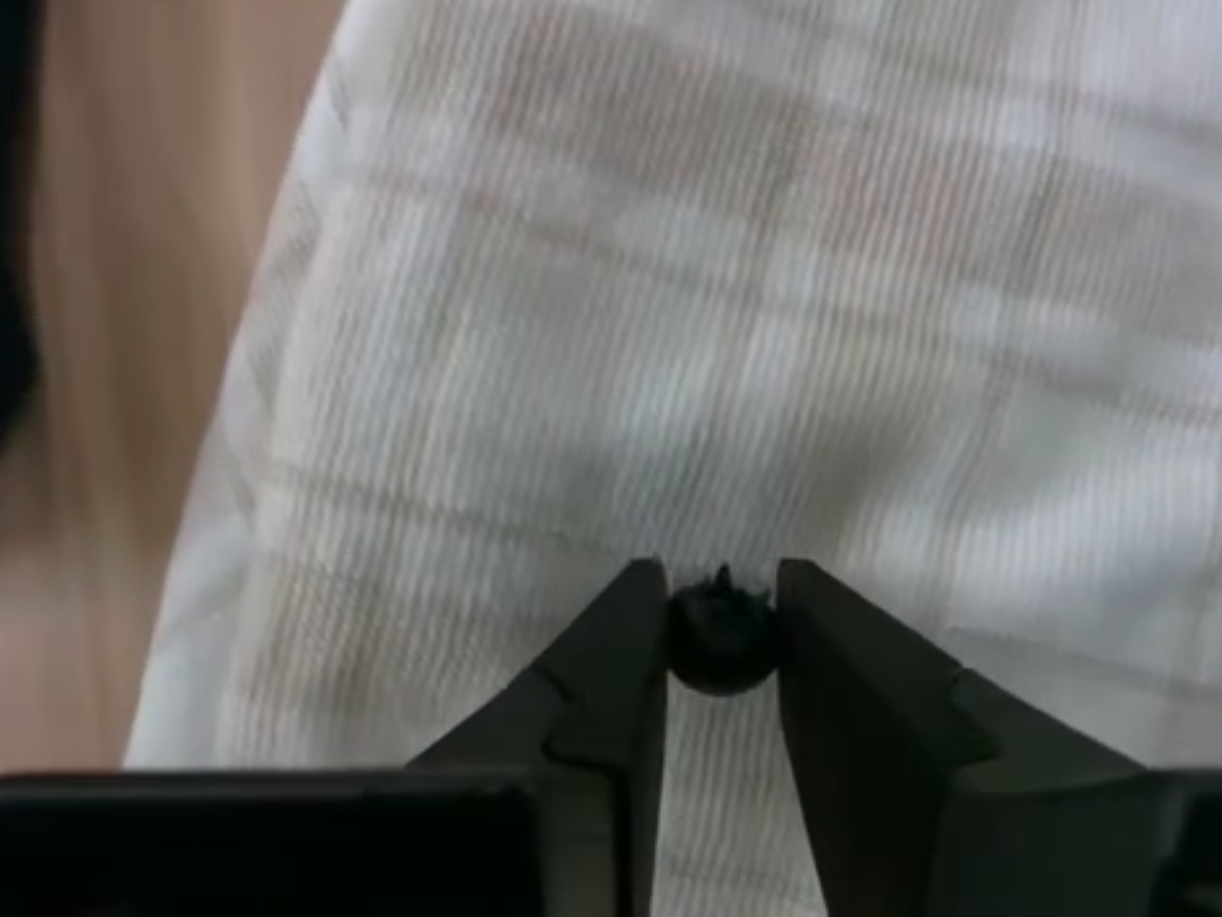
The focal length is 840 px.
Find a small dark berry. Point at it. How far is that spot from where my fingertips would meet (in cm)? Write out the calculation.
Where the fingertips would meet: pixel (735, 606), depth ~ 11.0 cm
Small dark berry: pixel (723, 641), depth ~ 9.7 cm
Ahead = object depth - fingertip depth = 9.7 - 11.0 = -1.3 cm
Right of the fingertips ~ -0.3 cm
Down from the fingertips ~ 0.2 cm
Total distance = sqrt(ahead**2 + right**2 + down**2) = sqrt((-1.3)**2 + (-0.3)**2 + 0.2**2) = 1.3 cm
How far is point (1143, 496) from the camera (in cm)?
11.6
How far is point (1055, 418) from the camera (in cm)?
11.5
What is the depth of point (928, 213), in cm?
11.3
